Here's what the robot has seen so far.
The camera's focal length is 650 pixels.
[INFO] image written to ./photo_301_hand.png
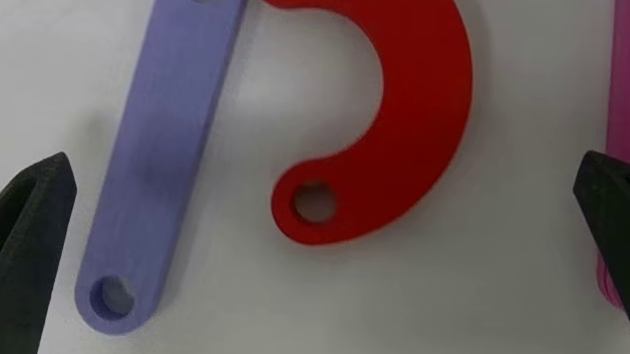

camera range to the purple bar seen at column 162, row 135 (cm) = 13.8
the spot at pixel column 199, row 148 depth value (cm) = 14.0
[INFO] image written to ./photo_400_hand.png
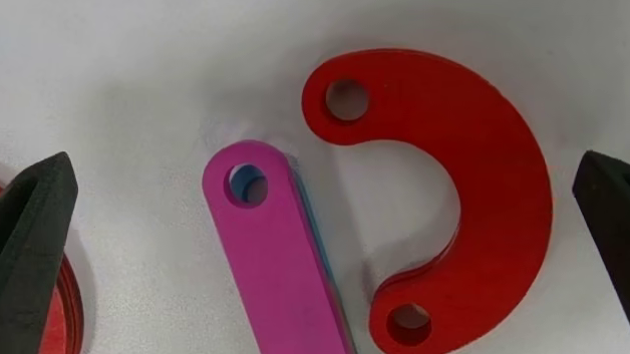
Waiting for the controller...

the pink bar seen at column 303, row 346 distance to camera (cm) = 14.4
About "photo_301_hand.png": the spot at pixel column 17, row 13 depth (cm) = 14.6
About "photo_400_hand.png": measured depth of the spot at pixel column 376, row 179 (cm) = 14.4
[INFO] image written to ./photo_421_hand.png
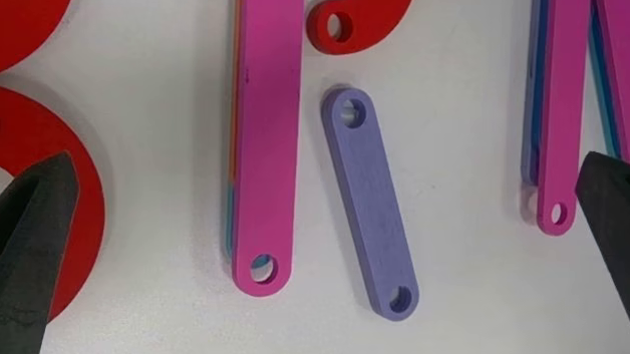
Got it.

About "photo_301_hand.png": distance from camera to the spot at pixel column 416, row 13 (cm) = 13.5
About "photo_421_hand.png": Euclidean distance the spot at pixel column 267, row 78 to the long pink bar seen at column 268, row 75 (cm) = 0.1
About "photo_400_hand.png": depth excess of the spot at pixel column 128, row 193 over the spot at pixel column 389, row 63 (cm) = 2.4
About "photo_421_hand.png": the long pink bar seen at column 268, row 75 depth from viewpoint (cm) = 20.1
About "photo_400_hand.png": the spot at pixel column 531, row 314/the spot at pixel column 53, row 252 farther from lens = spot at pixel column 531, row 314
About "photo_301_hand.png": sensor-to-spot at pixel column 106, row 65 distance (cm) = 14.5
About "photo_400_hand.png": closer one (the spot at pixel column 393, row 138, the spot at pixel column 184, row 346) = spot at pixel column 393, row 138
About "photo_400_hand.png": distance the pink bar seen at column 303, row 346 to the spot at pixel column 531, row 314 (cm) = 5.1
